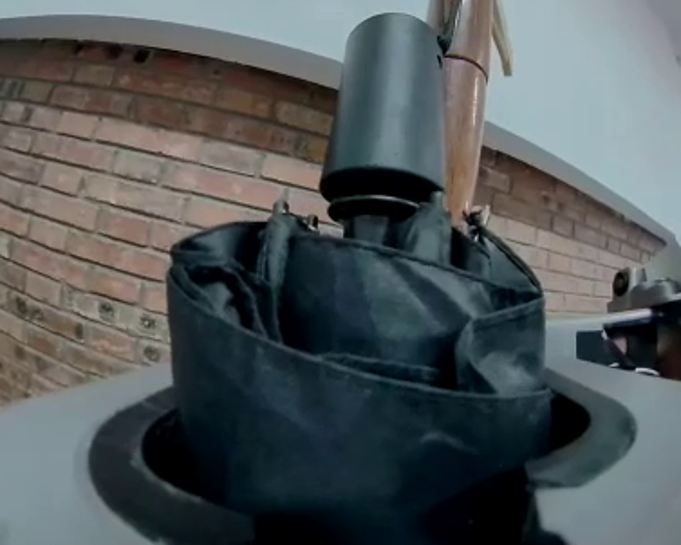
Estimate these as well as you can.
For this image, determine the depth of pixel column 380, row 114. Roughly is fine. Approx. 9 cm.
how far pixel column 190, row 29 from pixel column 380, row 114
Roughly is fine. Approx. 48 cm.
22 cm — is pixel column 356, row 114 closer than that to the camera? Yes.
